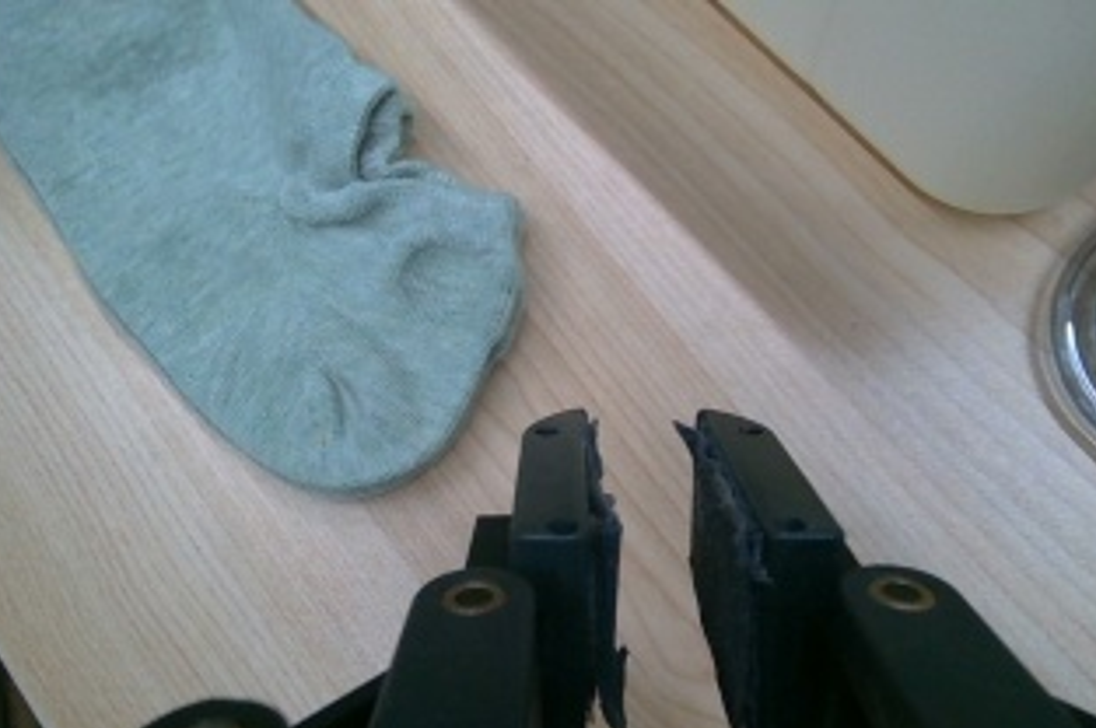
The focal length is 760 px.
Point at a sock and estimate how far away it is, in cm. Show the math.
Pixel: (295, 257)
Edges: (117, 317), (367, 67)
Apparent size = sqrt((367 - 117)**2 + (317 - 67)**2) = 354 px
Real size ~ 8.2 cm
Depth = focal length * real size / apparent size = 760 * 8.2 / 354 = 17.6 cm
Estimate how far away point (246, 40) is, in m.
0.188
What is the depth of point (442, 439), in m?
0.163
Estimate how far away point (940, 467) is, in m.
0.159
